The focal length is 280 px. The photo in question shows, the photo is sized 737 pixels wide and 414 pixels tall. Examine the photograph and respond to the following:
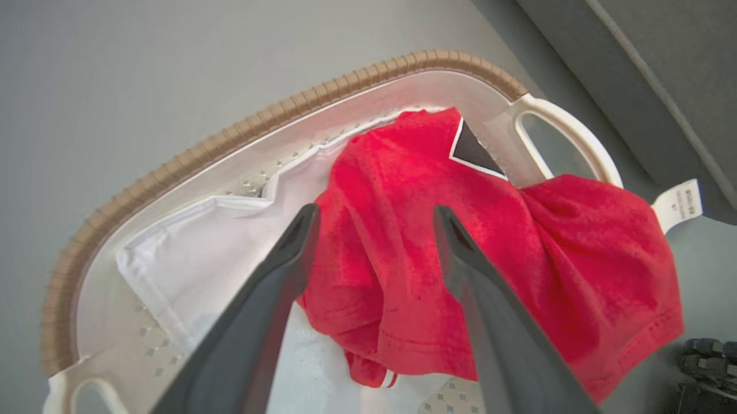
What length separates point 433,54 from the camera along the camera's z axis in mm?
181

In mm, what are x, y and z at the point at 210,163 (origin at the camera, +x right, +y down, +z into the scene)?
(-87, -19, 154)

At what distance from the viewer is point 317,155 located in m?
0.206

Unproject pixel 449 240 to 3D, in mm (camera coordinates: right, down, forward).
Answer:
(26, 14, 91)

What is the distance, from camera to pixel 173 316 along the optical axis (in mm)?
182

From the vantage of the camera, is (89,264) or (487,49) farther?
(487,49)

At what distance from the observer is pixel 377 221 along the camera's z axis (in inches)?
6.98

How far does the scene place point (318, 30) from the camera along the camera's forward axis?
0.331 metres

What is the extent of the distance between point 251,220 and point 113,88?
0.226m

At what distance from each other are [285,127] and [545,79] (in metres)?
0.390

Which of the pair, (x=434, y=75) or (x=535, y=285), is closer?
(x=535, y=285)

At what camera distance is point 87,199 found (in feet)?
0.840

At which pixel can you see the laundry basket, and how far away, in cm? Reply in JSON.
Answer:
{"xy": [230, 135], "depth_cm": 14.9}

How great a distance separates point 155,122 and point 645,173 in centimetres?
61.8

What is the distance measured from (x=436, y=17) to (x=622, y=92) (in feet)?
0.784

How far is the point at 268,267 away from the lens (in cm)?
7.5

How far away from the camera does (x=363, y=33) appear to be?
34.3 cm

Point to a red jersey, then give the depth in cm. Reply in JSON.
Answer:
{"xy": [576, 259], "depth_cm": 16.9}

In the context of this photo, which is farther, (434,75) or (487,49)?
(487,49)
